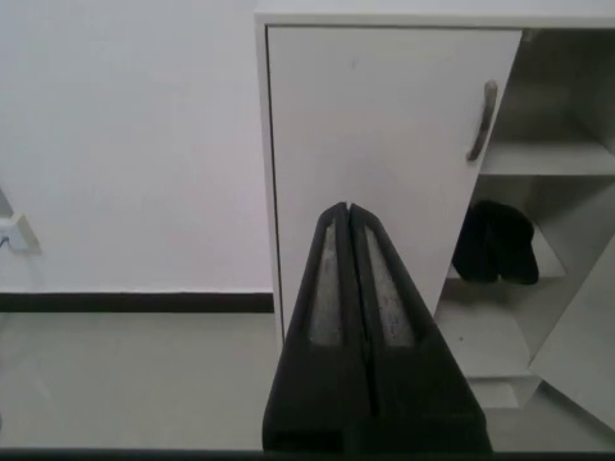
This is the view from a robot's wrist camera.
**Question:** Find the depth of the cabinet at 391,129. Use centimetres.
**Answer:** Somewhere near 48.5 centimetres.

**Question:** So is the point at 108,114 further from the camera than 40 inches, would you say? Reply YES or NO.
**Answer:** NO.

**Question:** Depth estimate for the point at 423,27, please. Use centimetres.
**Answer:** I'd say 41.4 centimetres.

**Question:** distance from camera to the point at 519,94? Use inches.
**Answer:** It's 30.6 inches away.

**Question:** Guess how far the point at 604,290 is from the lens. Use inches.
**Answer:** Approximately 26.1 inches.

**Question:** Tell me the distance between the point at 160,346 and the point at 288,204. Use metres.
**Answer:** Looks like 0.718 metres.

